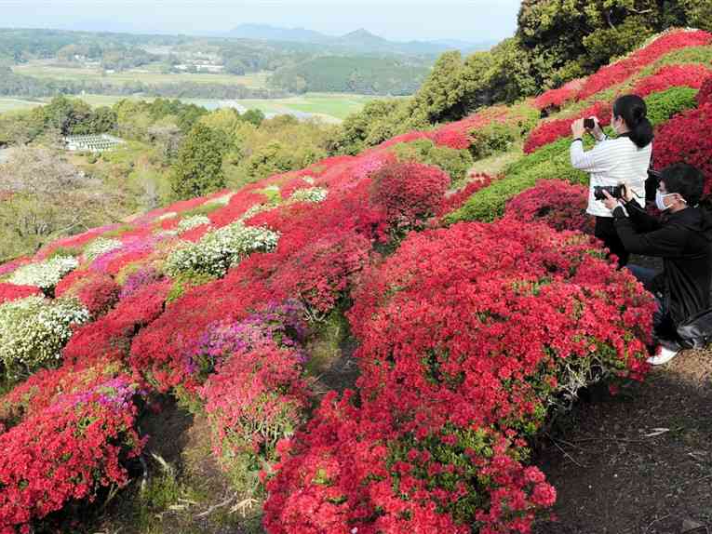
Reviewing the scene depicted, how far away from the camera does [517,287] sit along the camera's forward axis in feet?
14.3

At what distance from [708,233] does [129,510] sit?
253 inches

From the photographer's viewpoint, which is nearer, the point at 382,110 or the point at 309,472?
the point at 309,472

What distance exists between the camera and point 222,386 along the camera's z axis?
208 inches

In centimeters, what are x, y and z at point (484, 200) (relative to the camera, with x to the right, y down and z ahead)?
(216, -112, 843)

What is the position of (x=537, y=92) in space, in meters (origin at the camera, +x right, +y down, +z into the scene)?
(11.32, -10.89, 31.32)

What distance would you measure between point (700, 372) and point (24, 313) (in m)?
11.4

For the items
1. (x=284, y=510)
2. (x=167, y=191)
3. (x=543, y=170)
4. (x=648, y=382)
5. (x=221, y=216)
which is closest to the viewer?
(x=284, y=510)

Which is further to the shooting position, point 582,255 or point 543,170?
point 543,170

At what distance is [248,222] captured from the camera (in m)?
12.6

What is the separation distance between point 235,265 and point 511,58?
93.4 ft

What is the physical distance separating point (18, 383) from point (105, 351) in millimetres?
3646

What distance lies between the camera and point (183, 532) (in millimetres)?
5158

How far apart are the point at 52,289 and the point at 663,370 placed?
1651cm

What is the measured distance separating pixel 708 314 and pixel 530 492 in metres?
2.16

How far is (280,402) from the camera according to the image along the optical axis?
5020 mm

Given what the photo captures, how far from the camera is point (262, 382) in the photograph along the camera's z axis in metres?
5.18

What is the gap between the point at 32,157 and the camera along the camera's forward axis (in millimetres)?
36802

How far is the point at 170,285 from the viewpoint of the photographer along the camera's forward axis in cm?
1063

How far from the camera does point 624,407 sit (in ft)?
14.3

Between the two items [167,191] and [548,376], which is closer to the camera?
[548,376]

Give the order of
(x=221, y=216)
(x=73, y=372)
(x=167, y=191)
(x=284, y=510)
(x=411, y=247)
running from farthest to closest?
(x=167, y=191) → (x=221, y=216) → (x=73, y=372) → (x=411, y=247) → (x=284, y=510)

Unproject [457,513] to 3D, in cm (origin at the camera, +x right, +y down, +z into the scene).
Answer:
(64, 156, 317)
